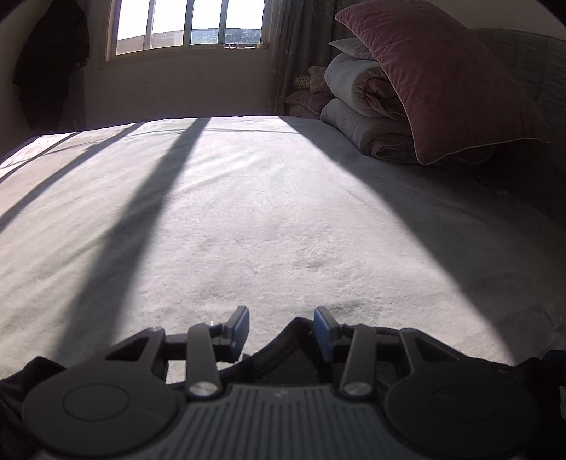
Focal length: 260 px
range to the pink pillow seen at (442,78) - 408mm
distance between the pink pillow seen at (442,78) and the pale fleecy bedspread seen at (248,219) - 531mm
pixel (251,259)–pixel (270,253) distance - 21mm
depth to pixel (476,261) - 267mm
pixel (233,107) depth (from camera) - 1907mm
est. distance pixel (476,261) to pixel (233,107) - 2114mm
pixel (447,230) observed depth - 325mm
